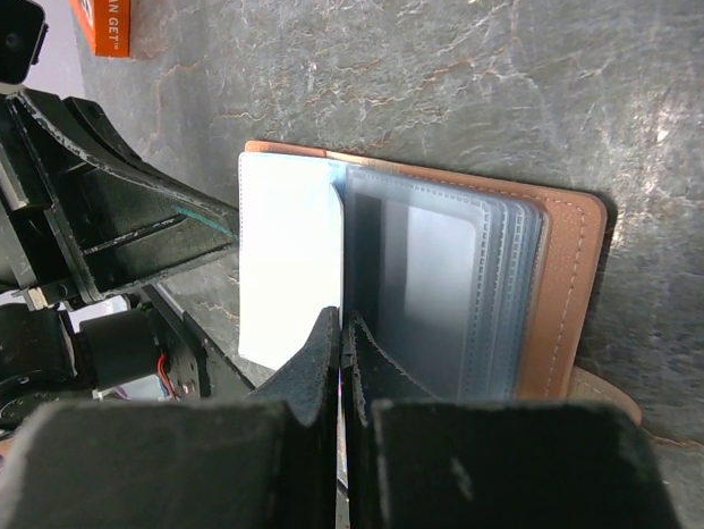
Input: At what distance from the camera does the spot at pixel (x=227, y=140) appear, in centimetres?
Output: Around 23.4 cm.
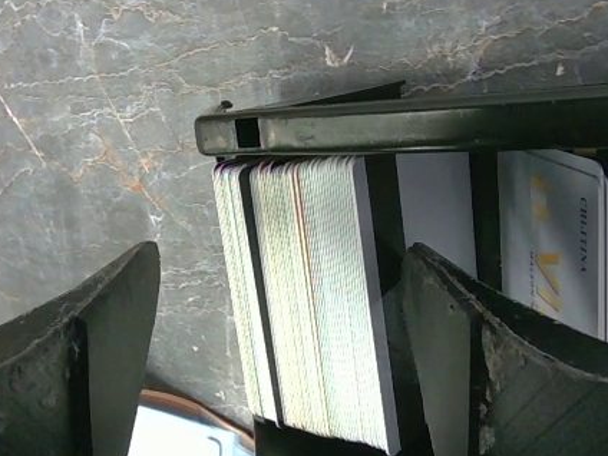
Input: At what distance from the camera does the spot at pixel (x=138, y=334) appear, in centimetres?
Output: Around 12.8 cm.
